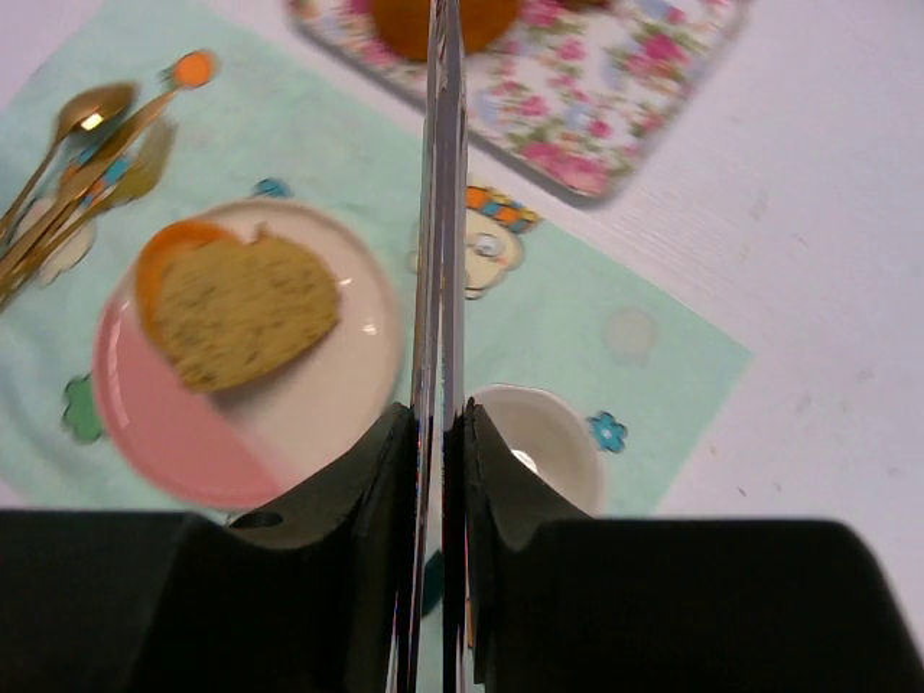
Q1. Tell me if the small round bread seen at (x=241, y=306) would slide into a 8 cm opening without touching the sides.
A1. No.

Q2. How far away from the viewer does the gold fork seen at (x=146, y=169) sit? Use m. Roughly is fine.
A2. Roughly 0.41 m.

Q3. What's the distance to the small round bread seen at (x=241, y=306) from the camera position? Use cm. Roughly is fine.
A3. Looks like 33 cm.

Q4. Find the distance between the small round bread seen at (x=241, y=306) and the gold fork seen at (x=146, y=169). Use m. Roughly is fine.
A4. The distance is about 0.17 m.

